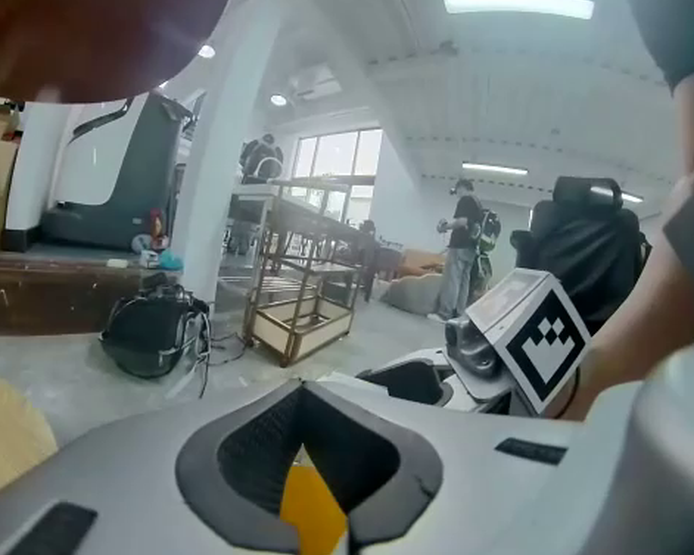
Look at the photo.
Estimate how far from the lens pixel x=422, y=133 is. Answer in m. Leave out the unit.
3.65
Distance of pixel x=173, y=289 from the lens in m? Leave out the unit.
0.71
Find out if pixel x=447, y=286 is farther than 3 m from the camera
no
Depth-wise, pixel x=351, y=354 or pixel x=456, y=283: which comes first?
pixel x=351, y=354
Pixel x=351, y=354 and pixel x=447, y=286: distance in m? Leave out the unit.
1.74
depth from camera for pixel x=413, y=271
Answer in m. Leave out the unit.
2.97
